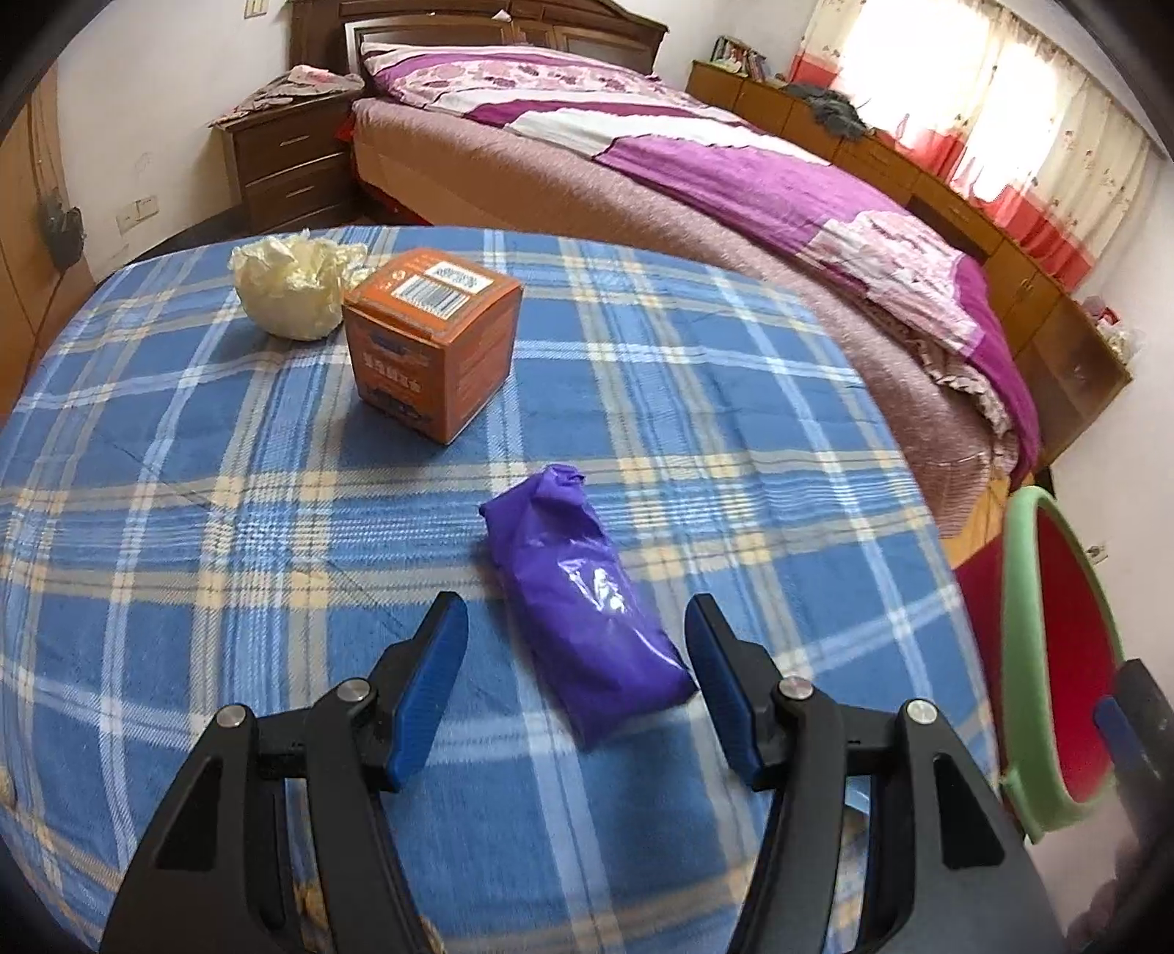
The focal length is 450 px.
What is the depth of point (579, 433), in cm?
17.2
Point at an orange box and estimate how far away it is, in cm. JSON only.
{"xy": [434, 319], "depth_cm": 12.0}
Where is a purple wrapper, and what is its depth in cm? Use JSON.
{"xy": [605, 654], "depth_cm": 10.6}
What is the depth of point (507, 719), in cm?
11.1
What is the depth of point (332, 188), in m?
1.10
